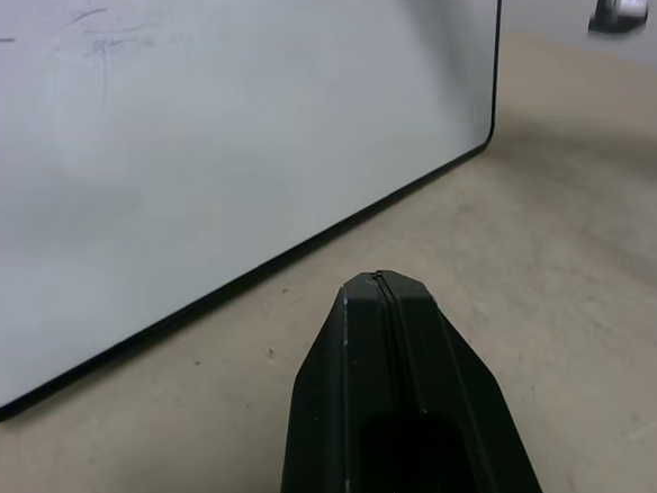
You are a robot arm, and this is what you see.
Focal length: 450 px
depth order the surface at (334, 316) vs the surface at (225, 18) - farther ... surface at (225, 18)
camera-nearest of the surface at (545, 265) and the surface at (376, 307) ... surface at (376, 307)
the surface at (637, 305) distance from lens (mm) ... 172
